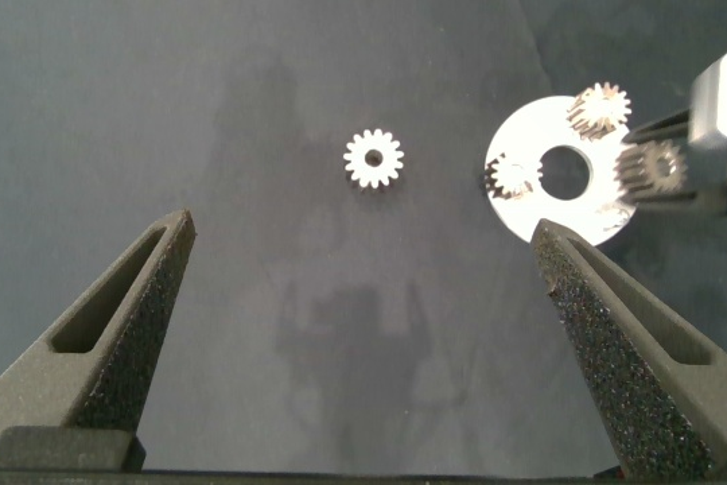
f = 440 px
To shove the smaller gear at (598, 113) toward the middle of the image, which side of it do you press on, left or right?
right
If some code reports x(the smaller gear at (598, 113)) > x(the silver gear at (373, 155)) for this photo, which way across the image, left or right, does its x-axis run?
right
